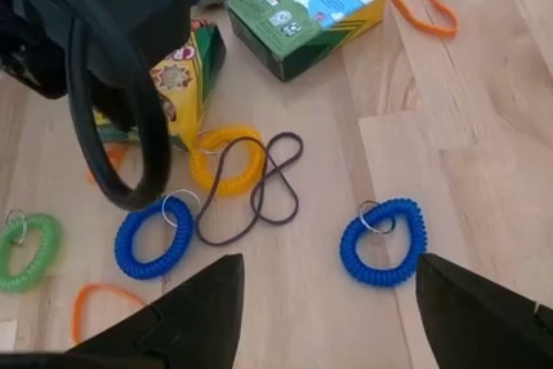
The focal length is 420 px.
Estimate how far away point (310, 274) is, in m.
0.249
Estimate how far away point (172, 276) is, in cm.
25.6
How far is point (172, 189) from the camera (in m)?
0.281
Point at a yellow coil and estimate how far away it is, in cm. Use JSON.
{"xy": [215, 138], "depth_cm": 29.1}
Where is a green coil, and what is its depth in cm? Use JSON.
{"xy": [12, 283], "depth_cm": 26.2}
